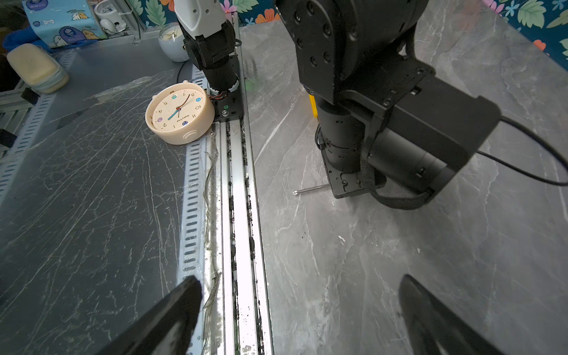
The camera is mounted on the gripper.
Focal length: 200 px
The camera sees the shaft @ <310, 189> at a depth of 0.352 m.
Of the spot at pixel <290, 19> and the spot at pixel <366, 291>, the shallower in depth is the spot at pixel <290, 19>.
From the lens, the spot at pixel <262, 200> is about 0.349 m away.
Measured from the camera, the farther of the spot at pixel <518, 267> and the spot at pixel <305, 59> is the spot at pixel <518, 267>.
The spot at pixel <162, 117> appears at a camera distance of 0.408 m.
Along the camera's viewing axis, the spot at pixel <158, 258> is 0.315 m out.
